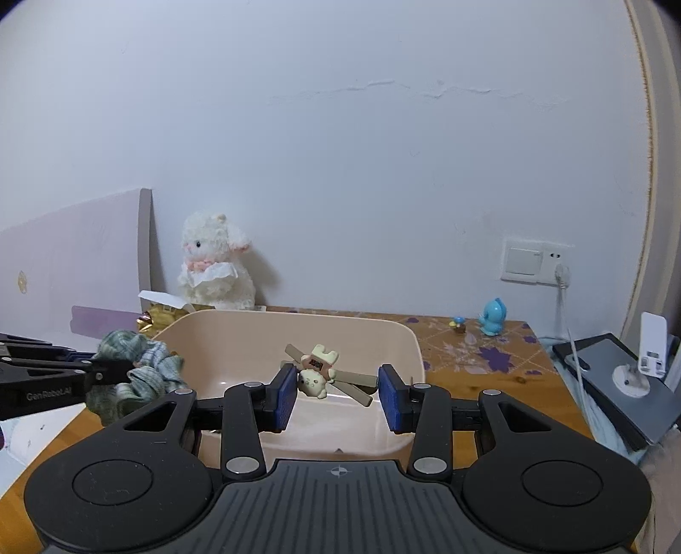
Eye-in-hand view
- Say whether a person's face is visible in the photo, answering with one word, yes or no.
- No
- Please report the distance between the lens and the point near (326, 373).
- 136 mm.
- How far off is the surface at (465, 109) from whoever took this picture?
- 478 mm.
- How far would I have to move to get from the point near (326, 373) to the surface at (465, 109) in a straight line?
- 568 mm.
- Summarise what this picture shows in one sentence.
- A black gripper with blue tips is in front of a pale plastic bin on a table, with a small figure between its tips, a white plush toy and a small blue figurine near the wall, and another robot arm holding a checked cloth at the left.
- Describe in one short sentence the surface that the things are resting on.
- The things are on a wooden tabletop, part of which has a floral pattern.
